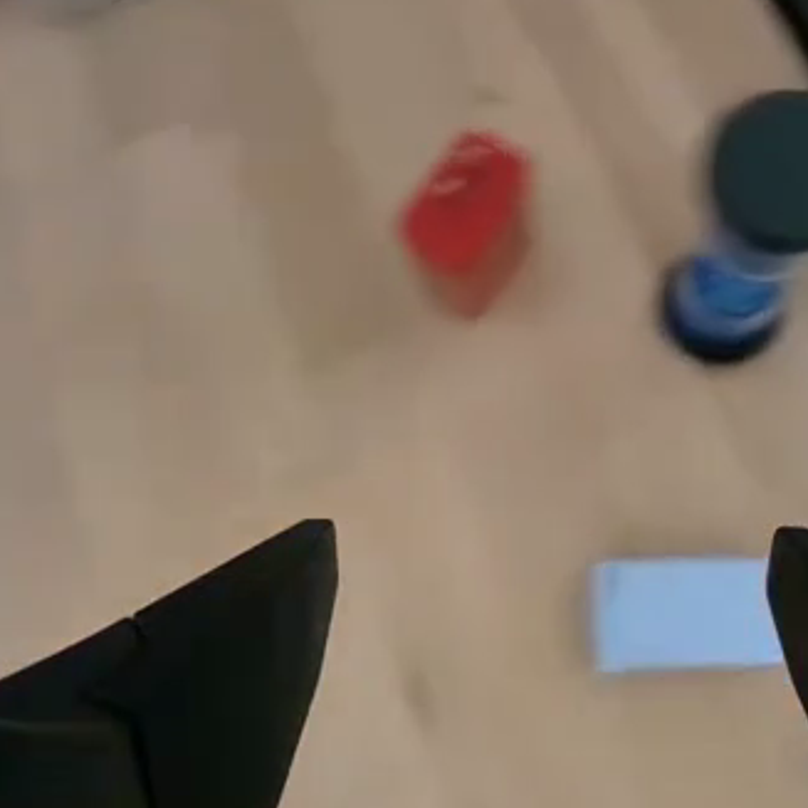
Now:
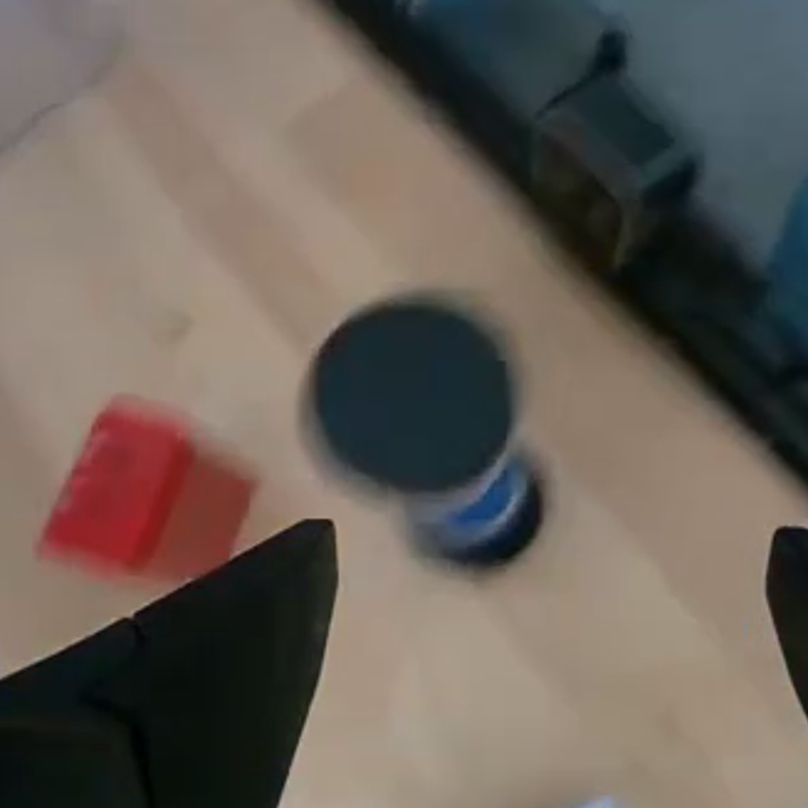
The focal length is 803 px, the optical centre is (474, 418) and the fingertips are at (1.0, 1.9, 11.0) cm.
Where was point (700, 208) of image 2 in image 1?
out of view
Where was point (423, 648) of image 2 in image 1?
[645, 410]
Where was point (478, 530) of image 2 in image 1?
[720, 326]
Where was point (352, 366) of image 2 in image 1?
[752, 137]
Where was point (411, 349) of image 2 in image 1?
[803, 136]
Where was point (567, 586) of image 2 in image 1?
[778, 401]
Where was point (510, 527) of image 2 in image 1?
[741, 339]
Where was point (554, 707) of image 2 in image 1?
[745, 487]
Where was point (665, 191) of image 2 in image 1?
out of view
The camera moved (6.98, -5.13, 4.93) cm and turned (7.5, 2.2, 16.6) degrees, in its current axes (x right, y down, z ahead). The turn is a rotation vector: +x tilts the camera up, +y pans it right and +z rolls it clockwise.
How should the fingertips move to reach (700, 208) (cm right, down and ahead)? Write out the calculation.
Same point in image 1: out of view, so can't triangulate
Estimated depth ≈ 23.0 cm
Right of the camera = (x - centre x) × depth / focal length = (700 - 474) × 23.0 / 803 = 6.5 cm
Down from the camera = (y - centre y) × depth / focal length = (208 - 418) × 23.0 / 803 = -6.0 cm
From the fingertips = (right, down, depth) - fingertips = (6.5, -6.0, 23.0) - (1.0, 1.9, 11.0) = (5.5, -7.9, 12.0) cm
Between the fingers? no
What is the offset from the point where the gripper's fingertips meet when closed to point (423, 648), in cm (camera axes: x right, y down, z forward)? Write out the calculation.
Same point in image 1: (645, 410)
Lens distortion: small
Without the rotation = (645, 410) rotated by (-7.5, -2.2, -16.6) degrees = (620, 470)
Shift in x = 620 - 423 = 197 px
Pixels from centre = 620 - 474 = 146 px
Depth = (focal length × move right - pixels from centre × move ahead) / shift = (803 × 6.98 - 146 × 4.93) / 197 = (5604.94 - 719.78) / 197 = 4885.16 / 197 = 24.8 cm
Right of the camera = (x - centre x) × depth / focal length = (423 - 474) × 24.8 / 803 = -1.6 cm
Down from the camera = (y - centre y) × depth / focal length = (648 - 418) × 24.8 / 803 = 7.1 cm
From the fingertips = (right, down, depth) - fingertips = (-1.6, 7.1, 24.8) - (1.0, 1.9, 11.0) = (-2.6, 5.2, 13.8) cm
Between the fingers? no
